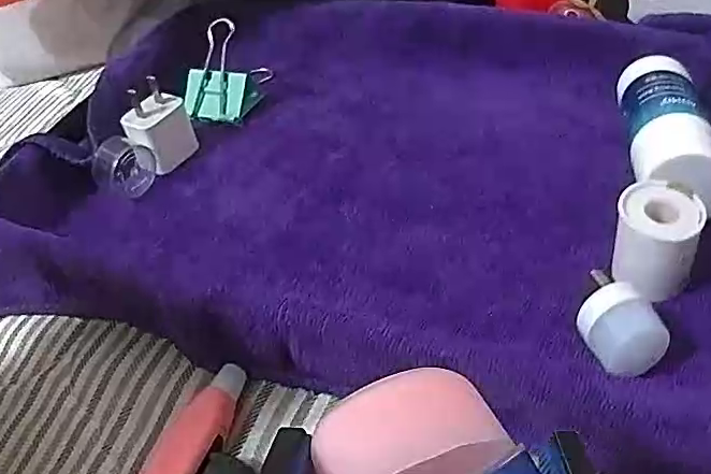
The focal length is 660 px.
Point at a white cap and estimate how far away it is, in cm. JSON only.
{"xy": [620, 327], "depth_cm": 18.7}
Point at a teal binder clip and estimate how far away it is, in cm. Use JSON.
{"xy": [214, 94], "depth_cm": 32.1}
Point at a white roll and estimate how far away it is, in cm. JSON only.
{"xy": [662, 220], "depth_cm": 21.2}
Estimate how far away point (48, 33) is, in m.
0.37
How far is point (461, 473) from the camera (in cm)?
10.6
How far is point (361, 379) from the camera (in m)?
0.19
